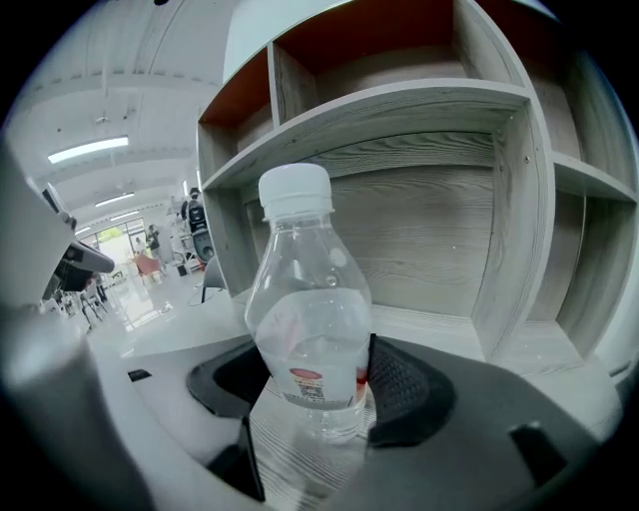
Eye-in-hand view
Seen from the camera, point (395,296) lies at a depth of 11.9 inches.
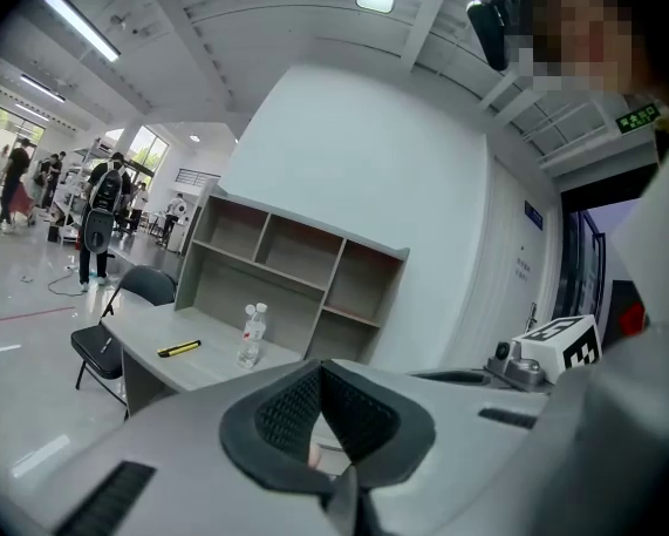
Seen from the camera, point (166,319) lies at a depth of 20.8 inches.
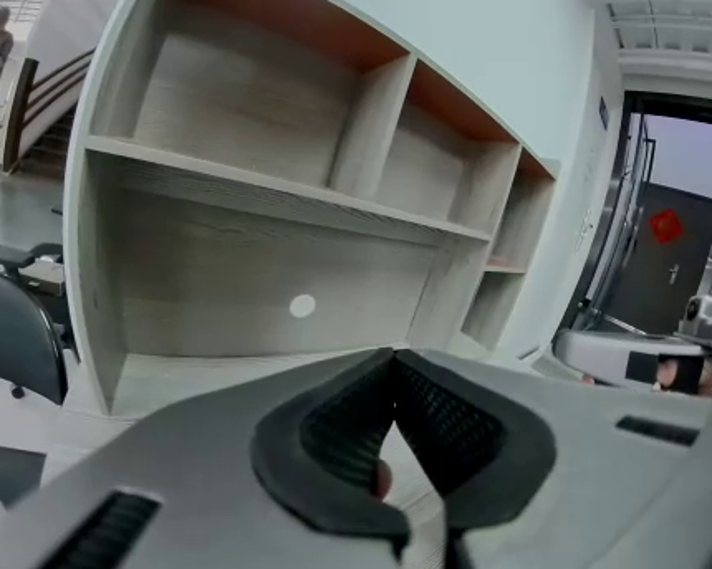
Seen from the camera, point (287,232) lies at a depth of 15.8 inches.
